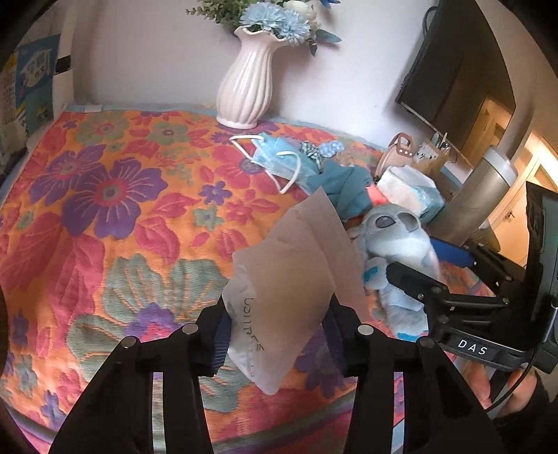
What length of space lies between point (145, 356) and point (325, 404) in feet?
0.371

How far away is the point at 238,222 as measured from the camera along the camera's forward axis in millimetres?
185

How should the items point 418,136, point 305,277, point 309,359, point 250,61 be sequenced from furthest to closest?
point 418,136
point 250,61
point 309,359
point 305,277

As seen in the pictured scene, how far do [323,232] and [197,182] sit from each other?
0.145 m

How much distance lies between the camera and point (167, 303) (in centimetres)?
12.0

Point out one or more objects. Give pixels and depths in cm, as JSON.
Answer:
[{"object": "translucent plastic bag", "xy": [289, 279], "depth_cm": 9.6}, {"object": "floral tabletop", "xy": [104, 209], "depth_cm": 14.4}]

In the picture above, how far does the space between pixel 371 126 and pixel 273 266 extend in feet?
2.040

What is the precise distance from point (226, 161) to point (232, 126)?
0.114m

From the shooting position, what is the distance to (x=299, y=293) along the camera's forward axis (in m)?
0.095

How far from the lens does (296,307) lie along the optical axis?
0.304ft

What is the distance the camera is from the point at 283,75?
37.1 centimetres

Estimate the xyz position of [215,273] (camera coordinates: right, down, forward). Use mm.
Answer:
(-44, 28, 147)

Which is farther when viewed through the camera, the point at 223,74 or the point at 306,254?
the point at 223,74

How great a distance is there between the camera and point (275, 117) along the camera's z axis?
414 millimetres

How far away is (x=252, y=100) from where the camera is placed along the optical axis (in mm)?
280

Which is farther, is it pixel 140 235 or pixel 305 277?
pixel 140 235

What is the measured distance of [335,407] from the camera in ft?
0.340

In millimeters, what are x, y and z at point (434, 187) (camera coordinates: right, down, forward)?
(290, -86, 309)
